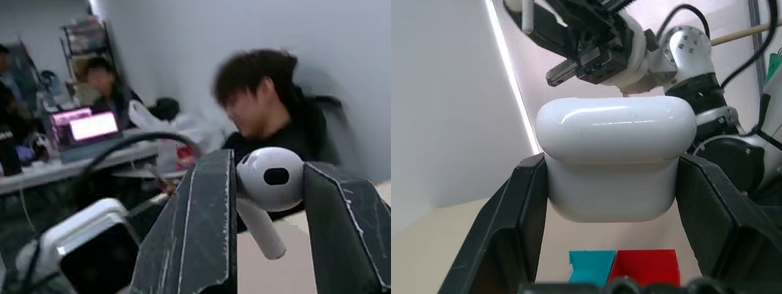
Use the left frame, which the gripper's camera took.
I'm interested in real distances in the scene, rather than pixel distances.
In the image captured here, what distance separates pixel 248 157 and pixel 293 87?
1177mm

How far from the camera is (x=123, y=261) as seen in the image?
0.250 meters

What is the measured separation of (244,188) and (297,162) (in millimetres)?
14

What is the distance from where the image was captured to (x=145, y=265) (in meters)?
0.065

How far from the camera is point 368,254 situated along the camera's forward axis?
0.205 feet

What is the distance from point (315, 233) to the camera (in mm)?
91

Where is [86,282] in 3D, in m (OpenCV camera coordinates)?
(-0.060, 0.076, 0.248)

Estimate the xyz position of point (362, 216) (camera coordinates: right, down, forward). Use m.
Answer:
(0.027, 0.011, 0.068)

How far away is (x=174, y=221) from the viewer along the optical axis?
0.071 metres

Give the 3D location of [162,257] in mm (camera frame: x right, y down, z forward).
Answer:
(-5, 16, 65)

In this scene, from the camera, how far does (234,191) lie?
78mm

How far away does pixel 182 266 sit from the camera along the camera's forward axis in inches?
2.46

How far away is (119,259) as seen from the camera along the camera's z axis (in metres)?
0.249

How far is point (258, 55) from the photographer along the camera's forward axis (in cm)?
122.7
